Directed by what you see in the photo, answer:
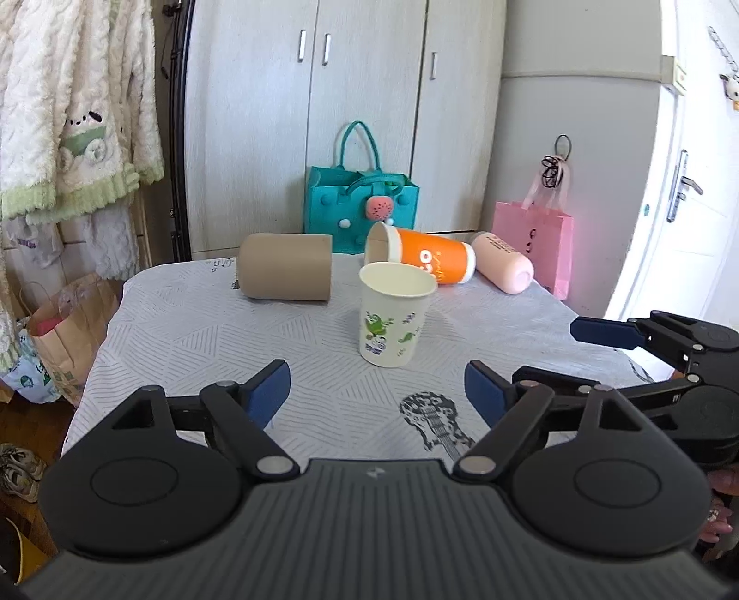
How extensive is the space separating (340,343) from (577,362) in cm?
27.0

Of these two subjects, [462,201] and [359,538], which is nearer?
[359,538]

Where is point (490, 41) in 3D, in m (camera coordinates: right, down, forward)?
(0.425, -0.888, 0.967)

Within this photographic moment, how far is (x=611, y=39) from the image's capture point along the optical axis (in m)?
0.60

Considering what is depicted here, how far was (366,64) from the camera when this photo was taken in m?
0.87

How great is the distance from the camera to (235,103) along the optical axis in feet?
2.56

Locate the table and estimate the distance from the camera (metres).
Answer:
(184, 332), 0.315 metres

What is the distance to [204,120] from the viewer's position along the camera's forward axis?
2.517 ft

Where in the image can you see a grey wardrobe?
(369, 93)

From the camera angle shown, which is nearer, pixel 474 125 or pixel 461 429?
pixel 461 429

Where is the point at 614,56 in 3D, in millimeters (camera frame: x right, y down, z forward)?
(674, -642, 616)

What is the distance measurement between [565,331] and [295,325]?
0.34 meters

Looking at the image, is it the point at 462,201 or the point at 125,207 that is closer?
the point at 125,207

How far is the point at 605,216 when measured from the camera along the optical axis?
0.78 meters

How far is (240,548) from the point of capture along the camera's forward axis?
0.115ft

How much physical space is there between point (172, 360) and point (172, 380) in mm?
27

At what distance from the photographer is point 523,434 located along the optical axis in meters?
0.07

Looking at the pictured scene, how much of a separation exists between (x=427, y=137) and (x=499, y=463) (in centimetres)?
114.6

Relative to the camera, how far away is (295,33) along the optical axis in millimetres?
745
